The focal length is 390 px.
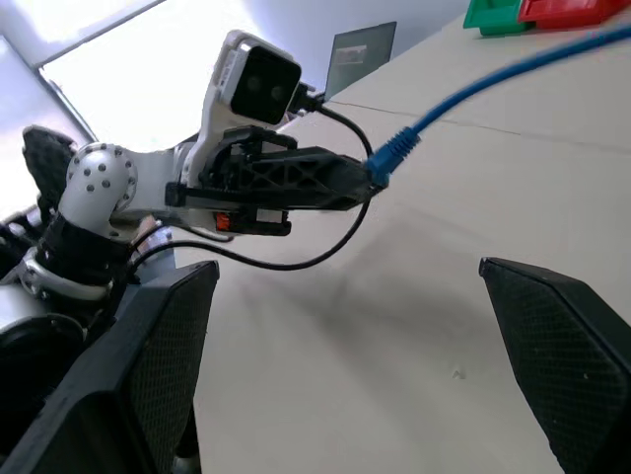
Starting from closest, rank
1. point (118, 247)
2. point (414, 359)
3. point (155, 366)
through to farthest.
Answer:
point (155, 366) < point (414, 359) < point (118, 247)

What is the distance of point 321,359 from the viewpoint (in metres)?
0.277

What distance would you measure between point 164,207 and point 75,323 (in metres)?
0.126

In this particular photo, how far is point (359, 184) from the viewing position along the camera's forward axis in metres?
0.176

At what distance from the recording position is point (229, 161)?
0.240 m

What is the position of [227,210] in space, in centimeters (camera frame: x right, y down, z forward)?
(-5.3, -1.9, 24.1)

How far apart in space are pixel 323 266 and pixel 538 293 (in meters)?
0.285

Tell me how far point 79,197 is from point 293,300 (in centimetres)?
18.8

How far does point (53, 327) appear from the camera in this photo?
0.970ft

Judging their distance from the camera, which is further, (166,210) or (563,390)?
(166,210)

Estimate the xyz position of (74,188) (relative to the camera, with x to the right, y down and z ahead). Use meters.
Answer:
(-0.180, -0.040, 0.291)

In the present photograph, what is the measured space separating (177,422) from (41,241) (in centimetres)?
30.8

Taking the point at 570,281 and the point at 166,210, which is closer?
the point at 570,281

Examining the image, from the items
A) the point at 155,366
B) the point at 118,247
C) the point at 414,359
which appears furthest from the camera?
the point at 118,247

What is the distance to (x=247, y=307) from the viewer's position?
36.1 centimetres

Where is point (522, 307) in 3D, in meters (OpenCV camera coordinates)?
(0.045, 0.014, 0.084)

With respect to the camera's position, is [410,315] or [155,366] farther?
[410,315]

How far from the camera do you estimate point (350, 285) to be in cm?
32.5

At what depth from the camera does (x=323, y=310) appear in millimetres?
316

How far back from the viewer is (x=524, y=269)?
0.284 feet

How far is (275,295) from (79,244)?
166 millimetres

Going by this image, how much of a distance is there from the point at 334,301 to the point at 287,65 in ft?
0.589

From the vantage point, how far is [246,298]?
0.372m
